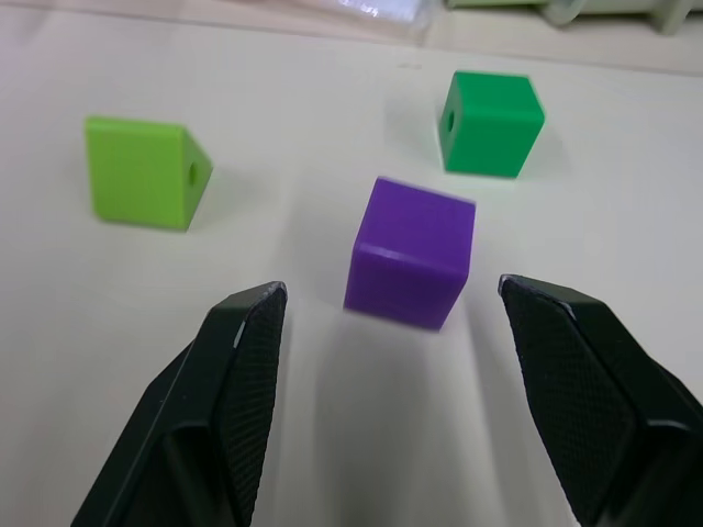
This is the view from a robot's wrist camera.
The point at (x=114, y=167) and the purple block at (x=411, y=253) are 9.4cm apart.
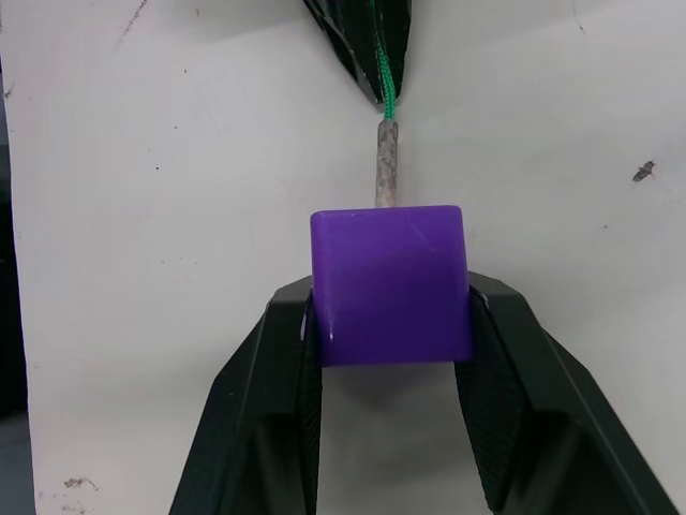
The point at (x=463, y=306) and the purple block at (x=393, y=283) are 1.4cm apart.
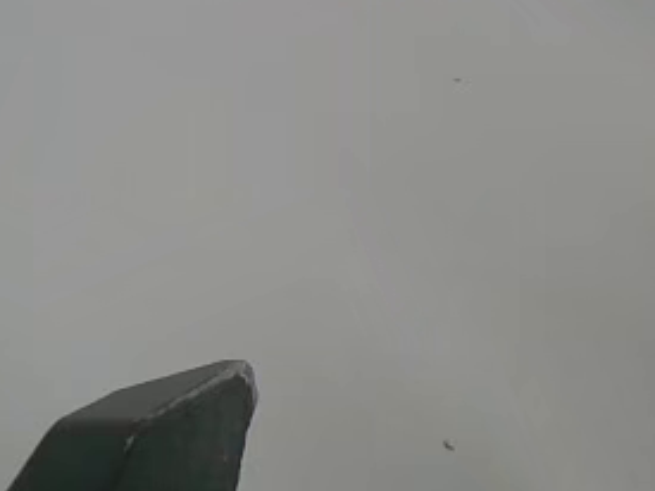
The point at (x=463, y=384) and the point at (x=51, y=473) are 10.8cm apart.
